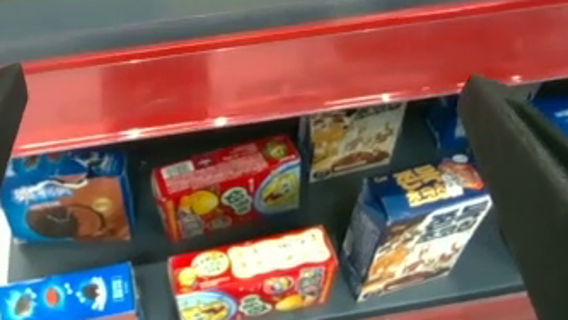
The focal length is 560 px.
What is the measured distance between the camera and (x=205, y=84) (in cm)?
23.4

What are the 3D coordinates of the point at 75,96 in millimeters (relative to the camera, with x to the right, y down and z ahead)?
(-86, -26, 219)

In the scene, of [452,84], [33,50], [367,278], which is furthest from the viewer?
[367,278]

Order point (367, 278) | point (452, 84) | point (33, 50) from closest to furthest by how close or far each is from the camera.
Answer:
point (33, 50) → point (452, 84) → point (367, 278)

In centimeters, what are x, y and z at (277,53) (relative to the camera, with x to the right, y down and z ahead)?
(-0.3, -4.5, 23.6)

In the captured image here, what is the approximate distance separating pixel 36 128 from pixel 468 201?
387 mm

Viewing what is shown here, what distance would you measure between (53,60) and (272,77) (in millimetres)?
91

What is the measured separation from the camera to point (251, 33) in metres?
0.231

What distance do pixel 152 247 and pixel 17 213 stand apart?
5.84 inches

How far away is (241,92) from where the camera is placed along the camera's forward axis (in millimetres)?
240

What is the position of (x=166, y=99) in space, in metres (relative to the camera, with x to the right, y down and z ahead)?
(-0.050, -0.026, 0.232)

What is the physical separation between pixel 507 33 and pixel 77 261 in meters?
0.486

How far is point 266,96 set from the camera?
24.5 centimetres

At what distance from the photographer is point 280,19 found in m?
0.235

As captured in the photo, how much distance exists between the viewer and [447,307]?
1.975ft

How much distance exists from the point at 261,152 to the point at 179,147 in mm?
94

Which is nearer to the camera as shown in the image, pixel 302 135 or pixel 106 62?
pixel 106 62

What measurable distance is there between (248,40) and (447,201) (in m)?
0.322

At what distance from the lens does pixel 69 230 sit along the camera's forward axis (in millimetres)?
583

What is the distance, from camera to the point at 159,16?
22.7cm

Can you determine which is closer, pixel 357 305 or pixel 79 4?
pixel 79 4

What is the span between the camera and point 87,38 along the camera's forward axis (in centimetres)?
21.9

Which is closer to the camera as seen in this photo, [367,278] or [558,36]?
[558,36]
